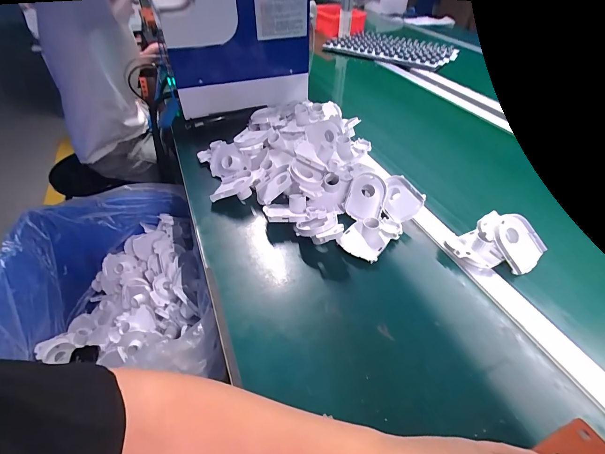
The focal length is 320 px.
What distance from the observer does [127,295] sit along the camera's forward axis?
768 mm

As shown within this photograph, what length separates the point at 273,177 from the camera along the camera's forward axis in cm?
57.0

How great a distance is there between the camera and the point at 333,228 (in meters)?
0.453

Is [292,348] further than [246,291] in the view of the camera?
No

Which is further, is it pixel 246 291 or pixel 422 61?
pixel 422 61

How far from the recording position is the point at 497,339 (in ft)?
1.251

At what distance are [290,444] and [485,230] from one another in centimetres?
37.3

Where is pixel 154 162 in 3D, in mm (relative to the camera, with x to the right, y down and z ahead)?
(-498, -215, 1064)

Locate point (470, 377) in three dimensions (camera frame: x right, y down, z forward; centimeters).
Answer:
(18.7, 16.8, 35.4)

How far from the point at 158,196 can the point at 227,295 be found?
48.2 centimetres

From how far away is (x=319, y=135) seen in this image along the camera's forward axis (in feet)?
2.031

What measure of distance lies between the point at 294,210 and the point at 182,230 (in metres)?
0.453

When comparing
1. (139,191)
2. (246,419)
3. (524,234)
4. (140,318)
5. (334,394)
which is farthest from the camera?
(139,191)

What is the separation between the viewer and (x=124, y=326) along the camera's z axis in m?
0.654

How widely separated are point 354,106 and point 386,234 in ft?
3.741

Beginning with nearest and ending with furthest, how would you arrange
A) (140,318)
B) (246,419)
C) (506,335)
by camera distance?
(246,419) → (506,335) → (140,318)

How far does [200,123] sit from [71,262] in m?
0.490

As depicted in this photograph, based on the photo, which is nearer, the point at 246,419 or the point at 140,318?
the point at 246,419

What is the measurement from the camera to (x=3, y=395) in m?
0.187

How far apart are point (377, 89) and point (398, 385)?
122.0 cm

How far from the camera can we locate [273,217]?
49.6 centimetres

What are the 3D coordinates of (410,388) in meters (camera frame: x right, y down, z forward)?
(0.117, 0.175, 0.345)

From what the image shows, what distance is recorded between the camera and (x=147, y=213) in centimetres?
80.9
